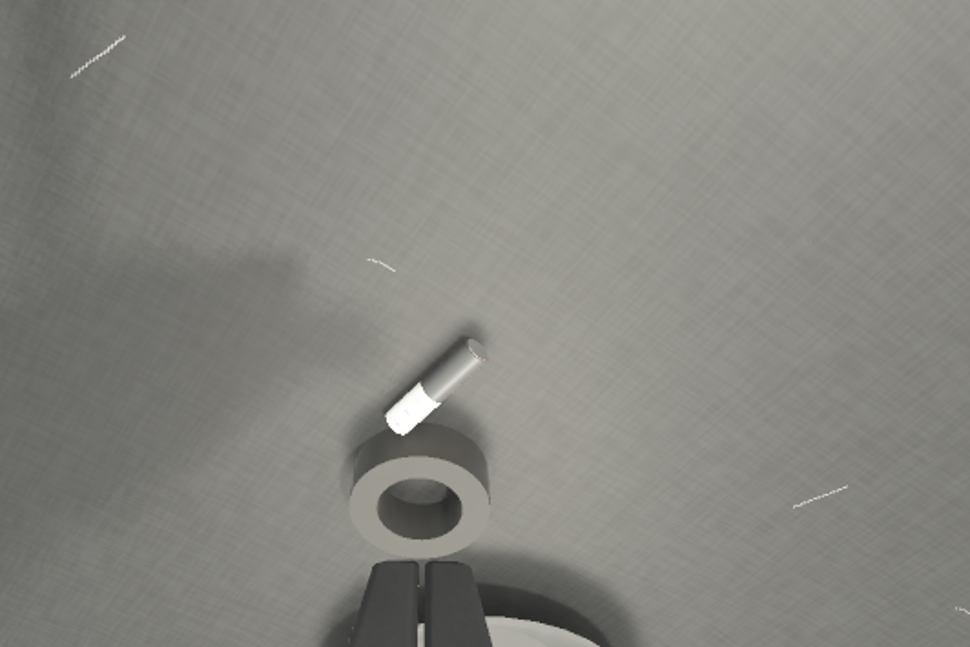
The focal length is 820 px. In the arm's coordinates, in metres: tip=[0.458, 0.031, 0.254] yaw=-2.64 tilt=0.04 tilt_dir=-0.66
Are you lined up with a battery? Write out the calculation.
Battery: at (436, 385)
Where the gripper would land: (438, 184)
Error right in the picture ~ 0.001 m
Error up in the picture ~ -0.070 m
Picture right, in the arm's axes = (cos(yaw), sin(yaw)) = (cos(-2.64), sin(-2.64)) = (-0.877, -0.481)
Picture up, in the arm's axes = (-sin(yaw), cos(yaw)) = (0.481, -0.877)
Move = error right * picture right + error up * picture up = 0.001 * (-0.877, -0.481) + (-0.070) * (0.481, -0.877) = (-0.035, 0.061) m
Goal = tip + move = (0.458, 0.031) + (-0.035, 0.061) = (0.423, 0.092) m
Distance to move = sqrt((-0.035)**2 + 0.061**2) = 0.070 m
Lined up (within 0.02 m)? 0.070 >= 0.02, so no
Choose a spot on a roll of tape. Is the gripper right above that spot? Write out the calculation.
Roll of tape: at (416, 520)
Where the gripper would land: (438, 184)
Error right in the picture ~ -0.006 m
Error up in the picture ~ -0.137 m
Picture right, in the arm's axes = (cos(yaw), sin(yaw)) = (cos(-2.64), sin(-2.64)) = (-0.877, -0.481)
Picture up, in the arm's axes = (-sin(yaw), cos(yaw)) = (0.481, -0.877)
Move = error right * picture right + error up * picture up = -0.006 * (-0.877, -0.481) + (-0.137) * (0.481, -0.877) = (-0.061, 0.123) m
Goal = tip + move = (0.458, 0.031) + (-0.061, 0.123) = (0.397, 0.154) m
Distance to move = sqrt((-0.061)**2 + 0.123**2) = 0.137 m
Lined up (within 0.02 m)? 0.137 >= 0.02, so no
